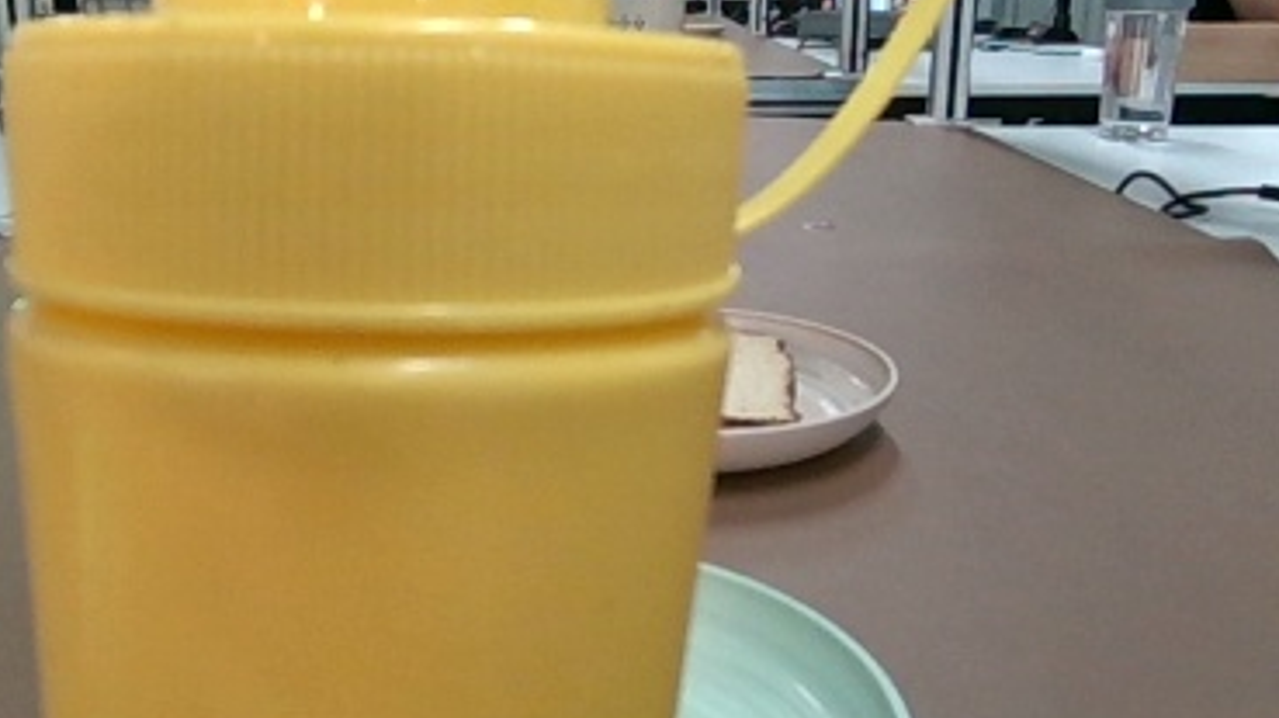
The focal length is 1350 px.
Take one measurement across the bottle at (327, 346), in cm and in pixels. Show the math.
True span ~ 4.6 cm
Endpoints: (8, 346), (722, 346)
Apparent span = 722 - 8 = 714 px
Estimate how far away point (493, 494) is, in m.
0.080
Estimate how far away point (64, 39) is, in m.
0.078
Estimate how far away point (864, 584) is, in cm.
44.8
